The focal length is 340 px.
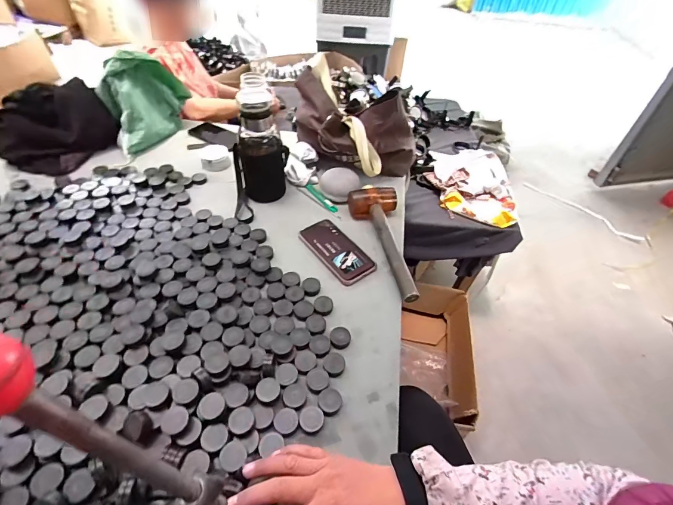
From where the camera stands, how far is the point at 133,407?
44.0cm

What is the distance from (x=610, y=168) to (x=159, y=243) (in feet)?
6.900

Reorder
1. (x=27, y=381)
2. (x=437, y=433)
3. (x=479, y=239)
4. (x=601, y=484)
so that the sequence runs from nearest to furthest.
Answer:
(x=27, y=381), (x=601, y=484), (x=437, y=433), (x=479, y=239)

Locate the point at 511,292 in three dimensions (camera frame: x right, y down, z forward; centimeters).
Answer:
(69.1, 15.6, 134.7)

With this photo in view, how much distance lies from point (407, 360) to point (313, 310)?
0.745 m

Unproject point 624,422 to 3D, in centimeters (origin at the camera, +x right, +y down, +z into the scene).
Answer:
(92.0, 54.2, 109.1)

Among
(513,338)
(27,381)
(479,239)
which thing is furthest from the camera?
(513,338)

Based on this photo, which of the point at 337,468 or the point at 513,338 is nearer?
the point at 337,468

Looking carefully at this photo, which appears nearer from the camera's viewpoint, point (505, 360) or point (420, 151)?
point (420, 151)

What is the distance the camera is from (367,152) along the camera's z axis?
71.8cm

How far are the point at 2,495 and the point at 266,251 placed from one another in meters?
0.453

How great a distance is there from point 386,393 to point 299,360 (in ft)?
0.442

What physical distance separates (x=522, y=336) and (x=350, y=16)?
6.924 ft

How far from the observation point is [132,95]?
832 millimetres

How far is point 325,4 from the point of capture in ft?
7.130

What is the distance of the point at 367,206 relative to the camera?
721 millimetres

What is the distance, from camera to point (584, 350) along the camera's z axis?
3.766ft

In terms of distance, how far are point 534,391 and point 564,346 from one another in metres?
0.214

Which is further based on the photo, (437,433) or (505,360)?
(505,360)

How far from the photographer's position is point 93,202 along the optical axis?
714 mm

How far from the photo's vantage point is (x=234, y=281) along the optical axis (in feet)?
1.958

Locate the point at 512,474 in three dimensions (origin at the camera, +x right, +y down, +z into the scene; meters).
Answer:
(0.185, 0.234, 0.359)

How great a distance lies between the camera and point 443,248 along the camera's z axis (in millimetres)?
1110
